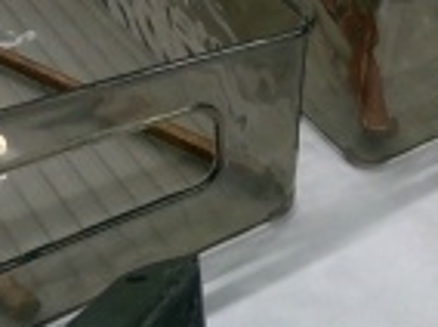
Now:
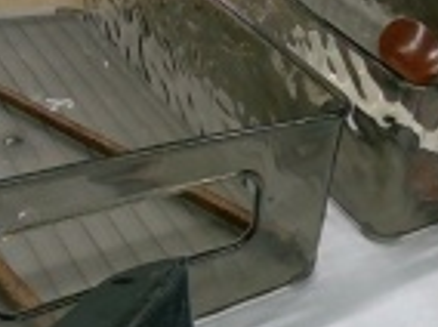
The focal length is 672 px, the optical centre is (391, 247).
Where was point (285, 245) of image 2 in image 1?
[260, 179]
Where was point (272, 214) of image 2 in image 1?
[242, 146]
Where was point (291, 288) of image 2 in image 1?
[270, 225]
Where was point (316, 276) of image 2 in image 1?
[295, 210]
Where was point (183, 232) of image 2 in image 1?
[151, 172]
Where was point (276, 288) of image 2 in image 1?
[253, 226]
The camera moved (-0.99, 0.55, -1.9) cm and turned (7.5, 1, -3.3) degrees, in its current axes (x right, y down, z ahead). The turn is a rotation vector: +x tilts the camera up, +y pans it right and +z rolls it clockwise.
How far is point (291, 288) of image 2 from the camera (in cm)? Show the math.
Match in image 1: (270, 225)
Lens distortion: small
Corrected for the turn = (270, 225) rotated by (-7.5, -1, 3.3) degrees = (256, 306)
Parallax in x = 256 - 291 = -35 px
Pixels from centre = 256 - 391 = -135 px
Depth = (focal length * move right - pixels from centre * move ahead) / parallax = (672 * (-0.99) - (-135) * (-1.9)) / (-35) = (-665.28 - 256.5) / (-35) = -921.78 / (-35) = 26.3 cm
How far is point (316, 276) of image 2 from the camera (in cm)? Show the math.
Match in image 1: (295, 210)
Lens distortion: small
Corrected for the turn = (295, 210) rotated by (-7.5, -1, 3.3) degrees = (283, 292)
Parallax in x = 283 - 316 = -33 px
Pixels from centre = 283 - 391 = -108 px
Depth = (focal length * move right - pixels from centre * move ahead) / parallax = (672 * (-0.99) - (-108) * (-1.9)) / (-33) = (-665.28 - 205.2) / (-33) = -870.48 / (-33) = 26.4 cm
